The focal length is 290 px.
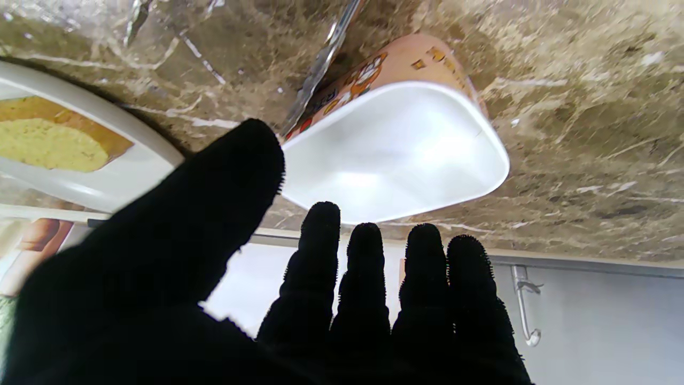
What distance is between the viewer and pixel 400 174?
0.27m

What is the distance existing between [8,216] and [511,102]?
100.2cm

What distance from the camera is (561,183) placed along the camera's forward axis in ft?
0.94

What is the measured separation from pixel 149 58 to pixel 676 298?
76.4 cm

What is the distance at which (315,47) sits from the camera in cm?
19.1

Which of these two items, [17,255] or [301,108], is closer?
[301,108]

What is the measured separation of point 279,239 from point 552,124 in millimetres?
468

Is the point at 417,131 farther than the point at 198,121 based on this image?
No

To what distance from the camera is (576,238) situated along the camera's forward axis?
1.273ft

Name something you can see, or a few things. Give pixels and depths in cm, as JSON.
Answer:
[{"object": "bento box", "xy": [406, 64], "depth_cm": 15.4}]

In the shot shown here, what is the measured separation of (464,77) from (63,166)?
1.324 feet

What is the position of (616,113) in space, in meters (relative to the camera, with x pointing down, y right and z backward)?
(-0.060, 0.195, -0.207)

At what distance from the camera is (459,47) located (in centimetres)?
18.0

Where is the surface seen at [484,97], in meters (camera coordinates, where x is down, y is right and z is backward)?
(-0.072, 0.100, -0.211)

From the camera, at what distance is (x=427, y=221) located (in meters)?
0.40

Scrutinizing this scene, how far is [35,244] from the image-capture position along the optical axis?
2.051ft

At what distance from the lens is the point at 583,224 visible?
352 millimetres

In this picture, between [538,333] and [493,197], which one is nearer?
[493,197]
